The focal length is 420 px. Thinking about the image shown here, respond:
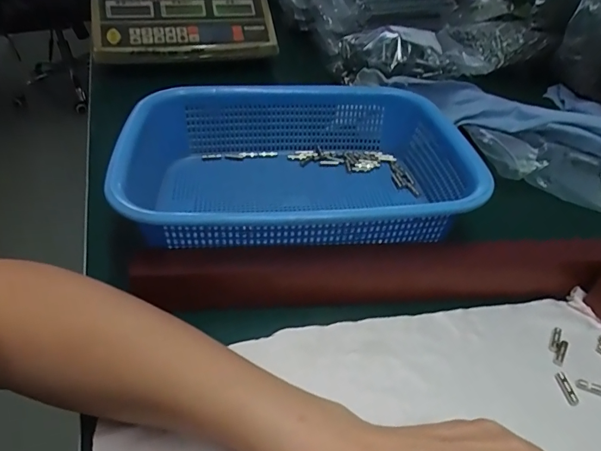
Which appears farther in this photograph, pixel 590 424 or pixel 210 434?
pixel 590 424

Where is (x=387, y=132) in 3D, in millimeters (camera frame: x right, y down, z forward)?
(95, -101, 458)

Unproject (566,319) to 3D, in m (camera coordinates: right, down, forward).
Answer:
(0.196, 0.069, 0.311)

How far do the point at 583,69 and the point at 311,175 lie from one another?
0.435 meters

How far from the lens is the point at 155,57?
582mm

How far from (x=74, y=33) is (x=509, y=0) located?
4.964 ft

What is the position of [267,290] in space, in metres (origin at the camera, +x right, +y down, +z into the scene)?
(-0.024, 0.046, 0.299)

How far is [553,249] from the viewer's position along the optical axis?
0.316 meters

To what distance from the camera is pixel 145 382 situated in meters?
0.199

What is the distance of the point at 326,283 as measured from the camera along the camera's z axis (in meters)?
0.307

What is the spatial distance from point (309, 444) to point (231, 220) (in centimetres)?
14.2

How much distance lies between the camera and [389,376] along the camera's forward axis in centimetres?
27.6

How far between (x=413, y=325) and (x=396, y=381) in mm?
47

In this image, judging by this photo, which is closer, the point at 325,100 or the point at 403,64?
the point at 325,100

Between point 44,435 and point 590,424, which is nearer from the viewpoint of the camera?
point 590,424

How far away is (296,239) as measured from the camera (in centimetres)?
30.6

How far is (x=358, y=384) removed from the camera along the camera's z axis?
10.62 inches

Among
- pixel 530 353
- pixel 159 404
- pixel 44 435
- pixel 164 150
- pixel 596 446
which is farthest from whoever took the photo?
pixel 44 435

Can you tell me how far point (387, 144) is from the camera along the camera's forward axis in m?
0.466

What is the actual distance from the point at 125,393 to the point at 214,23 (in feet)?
1.789

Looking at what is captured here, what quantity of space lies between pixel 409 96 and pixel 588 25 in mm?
380

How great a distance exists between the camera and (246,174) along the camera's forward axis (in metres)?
0.451

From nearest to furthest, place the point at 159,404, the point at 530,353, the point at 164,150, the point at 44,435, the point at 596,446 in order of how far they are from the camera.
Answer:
1. the point at 159,404
2. the point at 596,446
3. the point at 530,353
4. the point at 164,150
5. the point at 44,435
